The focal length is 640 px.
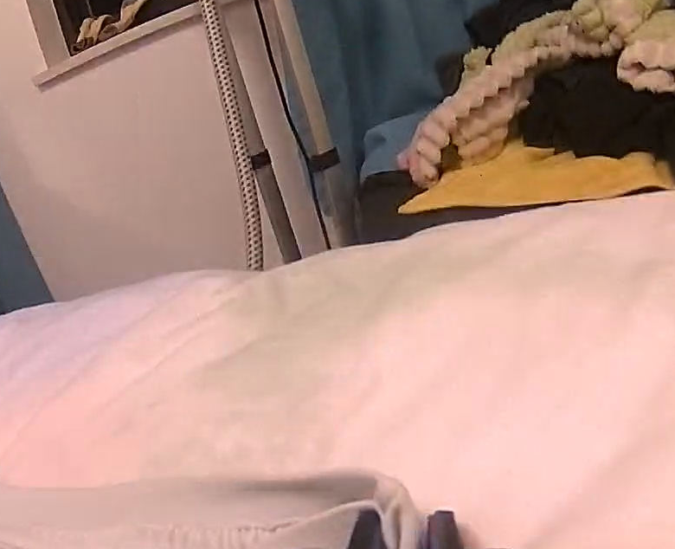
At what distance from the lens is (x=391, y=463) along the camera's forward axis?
18.1 centimetres

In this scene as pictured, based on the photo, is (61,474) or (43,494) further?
(61,474)

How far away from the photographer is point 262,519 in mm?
145

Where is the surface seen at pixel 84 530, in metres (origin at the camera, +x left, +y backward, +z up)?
(0.070, -0.155, -0.066)

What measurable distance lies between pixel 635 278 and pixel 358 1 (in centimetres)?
105.5

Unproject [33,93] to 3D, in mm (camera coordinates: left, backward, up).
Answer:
(769, -1465, 476)

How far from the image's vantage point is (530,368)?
199 millimetres

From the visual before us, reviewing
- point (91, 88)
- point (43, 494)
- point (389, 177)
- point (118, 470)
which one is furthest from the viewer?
point (91, 88)

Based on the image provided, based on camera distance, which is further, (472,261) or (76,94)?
(76,94)

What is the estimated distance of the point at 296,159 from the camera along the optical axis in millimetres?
1134

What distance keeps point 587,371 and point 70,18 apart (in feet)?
5.405

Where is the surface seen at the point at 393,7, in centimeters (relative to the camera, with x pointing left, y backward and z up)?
(-9.3, -113.8, 50.4)

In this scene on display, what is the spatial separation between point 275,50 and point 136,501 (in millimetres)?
874

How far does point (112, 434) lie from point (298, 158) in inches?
36.81

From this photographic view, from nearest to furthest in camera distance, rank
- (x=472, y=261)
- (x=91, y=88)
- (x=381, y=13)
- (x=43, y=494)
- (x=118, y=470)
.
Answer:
(x=43, y=494) → (x=118, y=470) → (x=472, y=261) → (x=381, y=13) → (x=91, y=88)

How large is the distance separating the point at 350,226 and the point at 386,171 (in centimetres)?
10.5

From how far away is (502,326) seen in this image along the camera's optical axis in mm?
221

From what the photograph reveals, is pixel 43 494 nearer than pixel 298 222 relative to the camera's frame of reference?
Yes

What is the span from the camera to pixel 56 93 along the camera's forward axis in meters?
1.452

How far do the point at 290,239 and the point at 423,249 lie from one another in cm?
92.0

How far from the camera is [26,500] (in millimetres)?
173

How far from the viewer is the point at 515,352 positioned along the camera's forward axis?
0.208m

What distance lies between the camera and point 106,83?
4.633 feet
